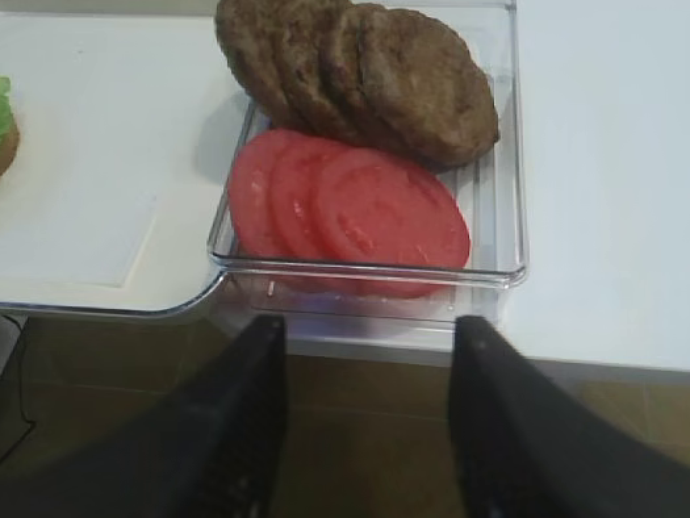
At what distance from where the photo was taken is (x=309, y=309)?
295 mm

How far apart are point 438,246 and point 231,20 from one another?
0.485 ft

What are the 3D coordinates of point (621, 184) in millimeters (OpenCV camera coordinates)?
(147, -40, 336)

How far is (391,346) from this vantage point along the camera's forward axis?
0.975ft

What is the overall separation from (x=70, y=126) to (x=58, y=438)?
3.009ft

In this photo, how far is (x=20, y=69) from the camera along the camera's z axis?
422mm

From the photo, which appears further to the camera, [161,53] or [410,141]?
[161,53]

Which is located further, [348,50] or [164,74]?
[164,74]

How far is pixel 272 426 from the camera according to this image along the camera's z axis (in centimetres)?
11.0

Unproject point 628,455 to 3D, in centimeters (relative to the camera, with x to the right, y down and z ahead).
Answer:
(3.1, 2.2, 7.1)

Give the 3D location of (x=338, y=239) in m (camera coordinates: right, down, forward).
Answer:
(-0.003, -0.008, 0.278)

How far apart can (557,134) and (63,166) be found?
0.923 feet

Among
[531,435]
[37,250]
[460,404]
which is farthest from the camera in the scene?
[37,250]

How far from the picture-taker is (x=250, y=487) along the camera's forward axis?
96mm

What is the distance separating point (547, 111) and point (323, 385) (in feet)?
2.824

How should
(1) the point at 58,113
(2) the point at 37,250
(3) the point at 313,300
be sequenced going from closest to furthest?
(3) the point at 313,300
(2) the point at 37,250
(1) the point at 58,113

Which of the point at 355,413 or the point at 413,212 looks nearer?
the point at 413,212

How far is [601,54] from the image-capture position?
395 millimetres

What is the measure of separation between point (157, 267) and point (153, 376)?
0.934 metres

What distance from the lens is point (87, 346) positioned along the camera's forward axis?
4.086 feet

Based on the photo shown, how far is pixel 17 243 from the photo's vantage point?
341mm

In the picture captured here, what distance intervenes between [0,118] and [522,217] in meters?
0.289

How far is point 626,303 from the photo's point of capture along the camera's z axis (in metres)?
0.298
